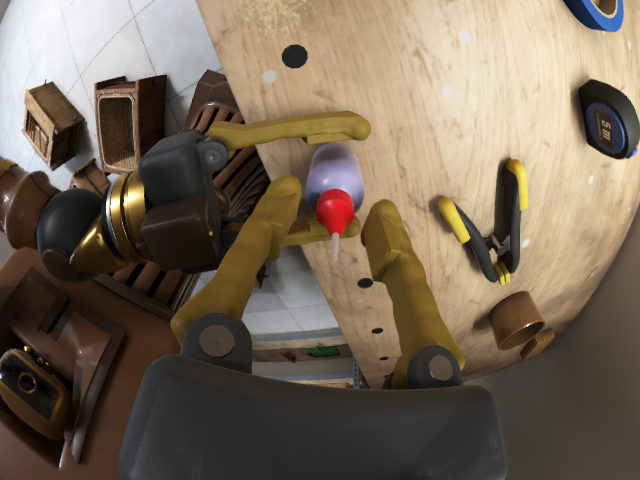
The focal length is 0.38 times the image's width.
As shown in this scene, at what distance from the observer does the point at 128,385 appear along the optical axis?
174 millimetres

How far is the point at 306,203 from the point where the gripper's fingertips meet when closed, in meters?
0.084

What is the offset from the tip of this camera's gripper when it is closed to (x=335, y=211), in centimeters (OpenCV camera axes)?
(0.1, 0.2, -1.3)

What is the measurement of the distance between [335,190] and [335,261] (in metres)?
0.046

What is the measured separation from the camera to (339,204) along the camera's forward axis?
0.403 ft

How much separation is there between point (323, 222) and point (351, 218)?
0.050ft

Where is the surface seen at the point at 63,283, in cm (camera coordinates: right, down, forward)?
(-34.1, 5.8, 18.9)

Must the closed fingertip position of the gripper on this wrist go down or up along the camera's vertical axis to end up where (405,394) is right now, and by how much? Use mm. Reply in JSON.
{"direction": "down", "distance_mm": 50}

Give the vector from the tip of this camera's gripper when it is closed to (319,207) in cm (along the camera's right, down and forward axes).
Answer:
(-0.7, -0.1, -0.8)

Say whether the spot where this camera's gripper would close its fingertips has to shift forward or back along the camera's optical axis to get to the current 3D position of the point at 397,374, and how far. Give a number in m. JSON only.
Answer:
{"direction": "back", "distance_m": 0.065}

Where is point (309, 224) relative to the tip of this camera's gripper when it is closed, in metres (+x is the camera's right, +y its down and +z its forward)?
(-0.015, 0.005, 0.039)

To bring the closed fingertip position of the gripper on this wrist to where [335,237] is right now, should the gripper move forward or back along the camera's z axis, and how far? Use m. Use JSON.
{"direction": "back", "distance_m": 0.022}

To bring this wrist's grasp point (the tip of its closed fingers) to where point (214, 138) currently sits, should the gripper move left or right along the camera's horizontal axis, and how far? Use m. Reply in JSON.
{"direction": "left", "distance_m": 0.065}

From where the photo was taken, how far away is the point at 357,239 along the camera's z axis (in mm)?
238

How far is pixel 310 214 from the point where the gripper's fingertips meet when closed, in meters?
0.052

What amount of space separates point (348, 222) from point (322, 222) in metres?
0.014

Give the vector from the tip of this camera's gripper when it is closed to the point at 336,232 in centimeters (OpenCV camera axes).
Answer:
(0.1, 1.3, -2.0)

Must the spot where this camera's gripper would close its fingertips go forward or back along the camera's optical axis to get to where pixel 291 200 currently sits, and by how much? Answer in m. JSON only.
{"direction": "back", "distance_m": 0.023}

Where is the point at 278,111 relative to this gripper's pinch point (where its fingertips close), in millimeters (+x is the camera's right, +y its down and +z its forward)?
(-38, -80, 28)

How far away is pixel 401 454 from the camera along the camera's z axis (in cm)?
3.1
